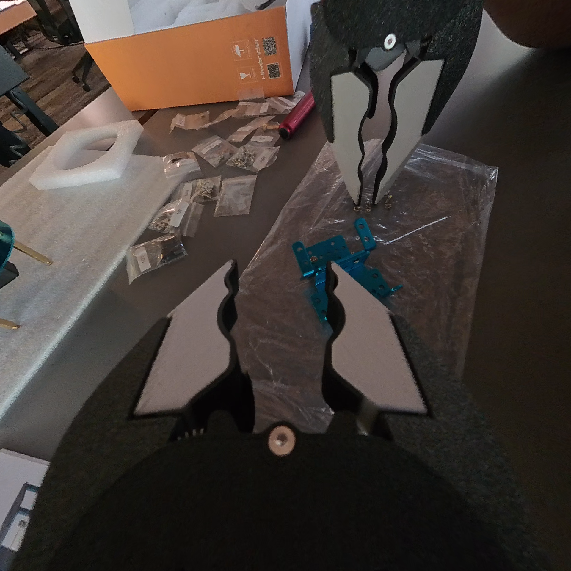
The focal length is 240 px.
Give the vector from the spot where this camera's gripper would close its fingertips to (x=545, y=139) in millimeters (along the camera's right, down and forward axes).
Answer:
(254, -129, 82)

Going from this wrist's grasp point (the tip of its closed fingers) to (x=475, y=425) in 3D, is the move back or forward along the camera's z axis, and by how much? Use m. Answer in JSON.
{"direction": "back", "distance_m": 0.095}

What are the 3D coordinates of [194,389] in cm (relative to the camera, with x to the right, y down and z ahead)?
(-2.5, 2.9, 6.6)

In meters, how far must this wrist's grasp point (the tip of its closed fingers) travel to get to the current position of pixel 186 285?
0.113

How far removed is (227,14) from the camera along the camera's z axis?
360mm

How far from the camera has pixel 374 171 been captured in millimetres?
249

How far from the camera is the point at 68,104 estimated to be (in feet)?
7.794

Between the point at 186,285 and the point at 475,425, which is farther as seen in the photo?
the point at 186,285

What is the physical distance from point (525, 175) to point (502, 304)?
14.0 cm

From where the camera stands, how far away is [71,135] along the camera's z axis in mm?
351

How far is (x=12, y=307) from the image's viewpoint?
0.760ft

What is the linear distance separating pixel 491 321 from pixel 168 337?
0.656 feet

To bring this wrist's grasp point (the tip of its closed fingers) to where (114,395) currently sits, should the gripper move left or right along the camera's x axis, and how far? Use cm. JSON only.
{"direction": "left", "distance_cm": 4.6}

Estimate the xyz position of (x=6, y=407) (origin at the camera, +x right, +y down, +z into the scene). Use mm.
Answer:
(-217, 95, 186)

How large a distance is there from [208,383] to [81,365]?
0.652 ft

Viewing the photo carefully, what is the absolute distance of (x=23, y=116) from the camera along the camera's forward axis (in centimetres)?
238.2

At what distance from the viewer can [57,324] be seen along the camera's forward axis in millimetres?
214

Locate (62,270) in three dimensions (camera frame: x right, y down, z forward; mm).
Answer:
(-228, -15, 245)

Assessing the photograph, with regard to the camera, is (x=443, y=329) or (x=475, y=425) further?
(x=443, y=329)

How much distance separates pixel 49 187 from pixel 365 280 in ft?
1.343

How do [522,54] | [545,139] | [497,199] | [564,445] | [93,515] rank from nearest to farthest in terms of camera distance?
[93,515]
[564,445]
[497,199]
[545,139]
[522,54]

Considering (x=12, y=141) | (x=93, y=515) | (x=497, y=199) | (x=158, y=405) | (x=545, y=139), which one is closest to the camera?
(x=93, y=515)

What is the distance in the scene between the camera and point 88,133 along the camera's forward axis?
1.157 ft

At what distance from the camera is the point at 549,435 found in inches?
5.22

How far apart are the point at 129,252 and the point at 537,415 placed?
33.9cm

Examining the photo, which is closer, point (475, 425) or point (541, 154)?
point (475, 425)

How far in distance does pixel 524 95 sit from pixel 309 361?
0.381m
